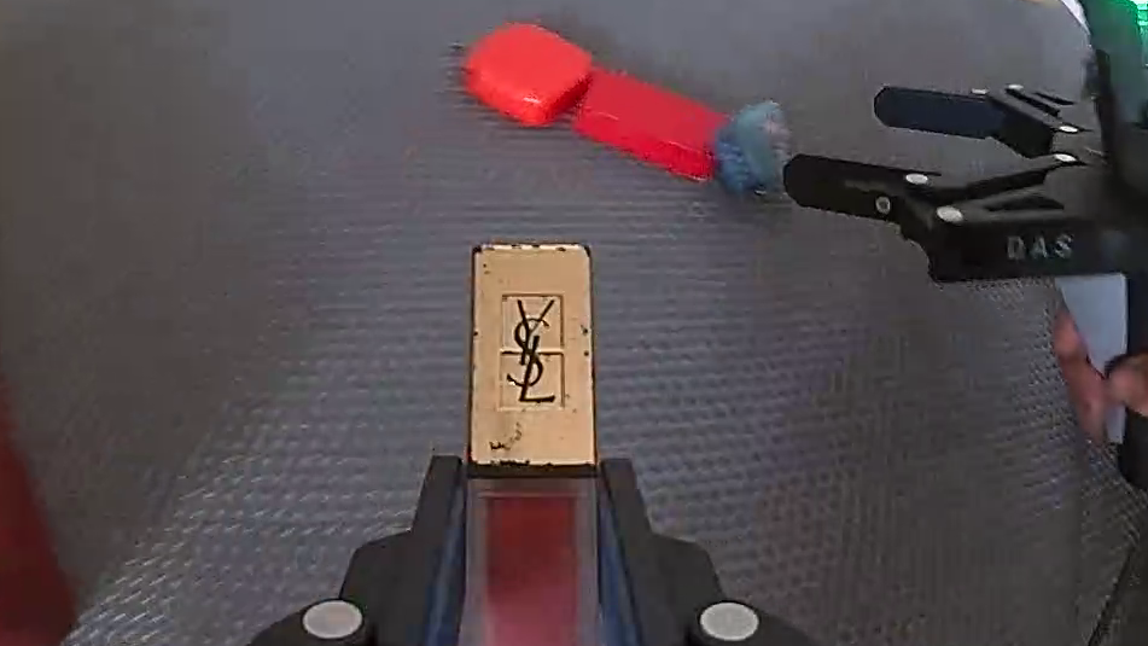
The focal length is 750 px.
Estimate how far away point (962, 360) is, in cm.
26.9
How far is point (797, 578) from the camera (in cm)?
20.5
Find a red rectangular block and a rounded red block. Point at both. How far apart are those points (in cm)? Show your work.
Red rectangular block: at (624, 112), depth ≈ 28.6 cm
Rounded red block: at (524, 69), depth ≈ 28.2 cm
Gap in the image plane ≈ 4.3 cm
Depth gap = 28.6 − 28.2 = 0.4 cm
Straight-line distance = √(gap in the image plane² + depth gap²) = √(4.3² + 0.4²) = 4.3 cm
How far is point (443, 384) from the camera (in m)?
0.22
